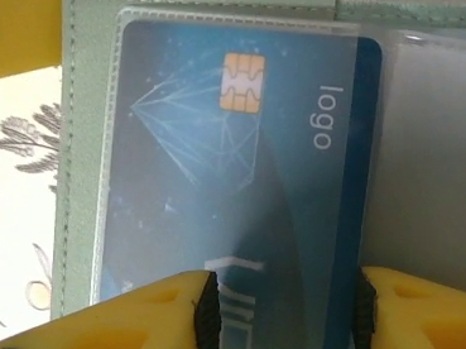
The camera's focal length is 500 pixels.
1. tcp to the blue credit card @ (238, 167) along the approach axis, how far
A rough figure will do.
1 centimetre
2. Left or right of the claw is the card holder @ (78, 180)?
Left
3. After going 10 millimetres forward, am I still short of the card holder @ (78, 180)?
Yes
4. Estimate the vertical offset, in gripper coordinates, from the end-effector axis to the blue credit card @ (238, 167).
21 millimetres up
